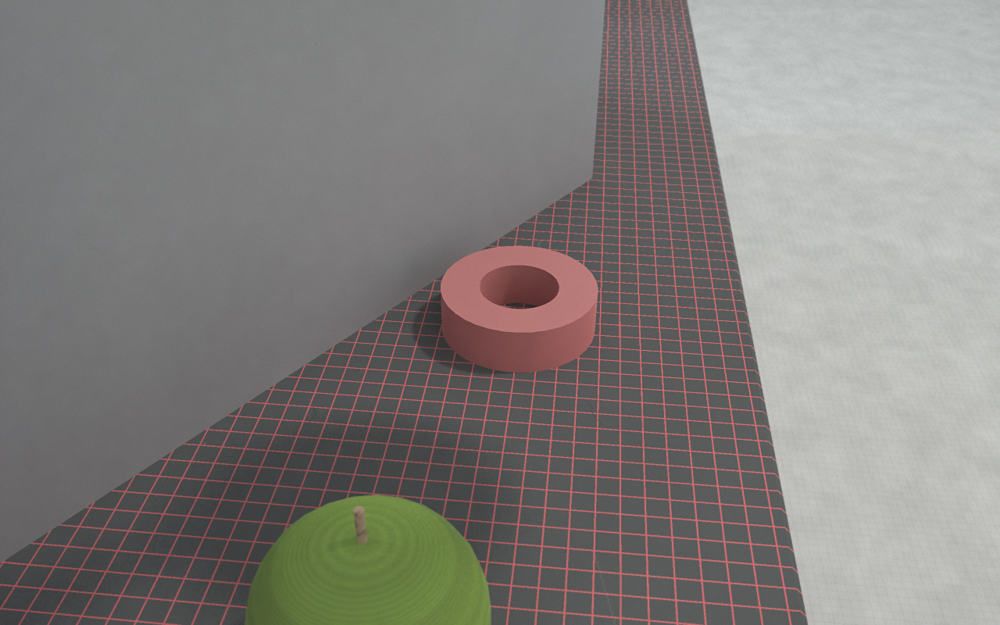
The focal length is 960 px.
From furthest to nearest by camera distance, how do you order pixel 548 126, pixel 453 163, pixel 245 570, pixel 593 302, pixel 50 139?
pixel 548 126 → pixel 453 163 → pixel 593 302 → pixel 245 570 → pixel 50 139

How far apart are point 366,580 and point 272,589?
24 millimetres

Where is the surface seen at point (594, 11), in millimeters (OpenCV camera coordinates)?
(44, -140, 447)

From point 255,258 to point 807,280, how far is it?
146.0 centimetres

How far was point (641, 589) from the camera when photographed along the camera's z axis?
0.285 m

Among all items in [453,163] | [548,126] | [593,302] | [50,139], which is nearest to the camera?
[50,139]

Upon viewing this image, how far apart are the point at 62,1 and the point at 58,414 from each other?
0.120 meters

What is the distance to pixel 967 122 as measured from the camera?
7.269 ft

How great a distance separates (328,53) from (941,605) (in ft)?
3.426

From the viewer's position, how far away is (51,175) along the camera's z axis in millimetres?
258

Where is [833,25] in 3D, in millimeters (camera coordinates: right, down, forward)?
(964, -830, 2774)

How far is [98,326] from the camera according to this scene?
288 mm

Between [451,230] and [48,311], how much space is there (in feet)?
0.604

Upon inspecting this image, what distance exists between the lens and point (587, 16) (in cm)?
44.3

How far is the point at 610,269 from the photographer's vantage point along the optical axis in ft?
1.411

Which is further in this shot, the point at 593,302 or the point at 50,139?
the point at 593,302

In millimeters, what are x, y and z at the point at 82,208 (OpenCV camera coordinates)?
(-117, -29, 269)

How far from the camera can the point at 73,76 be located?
9.96 inches

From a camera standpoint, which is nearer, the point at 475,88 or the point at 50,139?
the point at 50,139

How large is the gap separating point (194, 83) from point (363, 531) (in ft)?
0.479

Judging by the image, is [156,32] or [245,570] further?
[245,570]

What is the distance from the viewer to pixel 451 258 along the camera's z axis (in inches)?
16.77

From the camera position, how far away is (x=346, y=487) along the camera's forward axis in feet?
1.042
